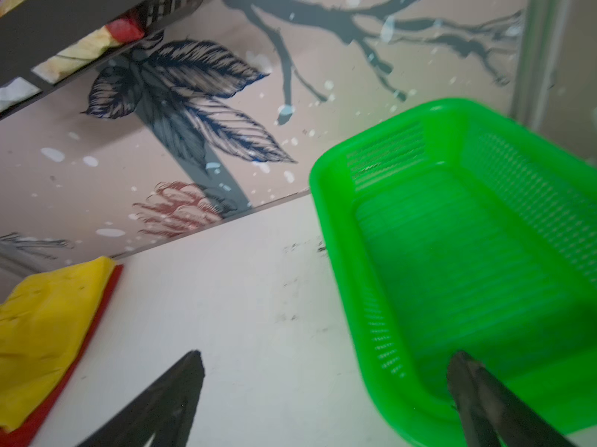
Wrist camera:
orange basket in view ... NO
